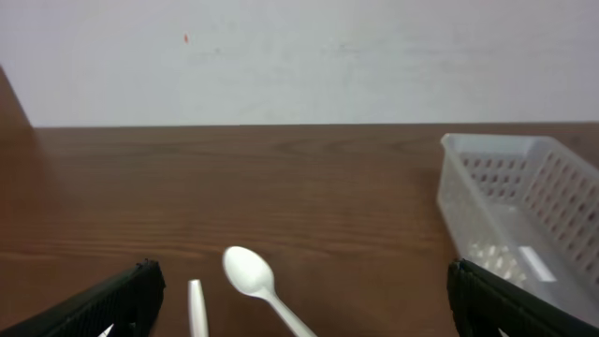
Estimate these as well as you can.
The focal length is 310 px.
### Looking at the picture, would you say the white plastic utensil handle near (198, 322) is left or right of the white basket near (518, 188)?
Left.

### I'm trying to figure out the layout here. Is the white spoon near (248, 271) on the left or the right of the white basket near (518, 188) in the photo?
Left.

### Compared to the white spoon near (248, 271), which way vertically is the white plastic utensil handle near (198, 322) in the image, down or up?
Down.

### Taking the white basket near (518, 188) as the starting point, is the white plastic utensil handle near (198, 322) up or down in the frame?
Down.

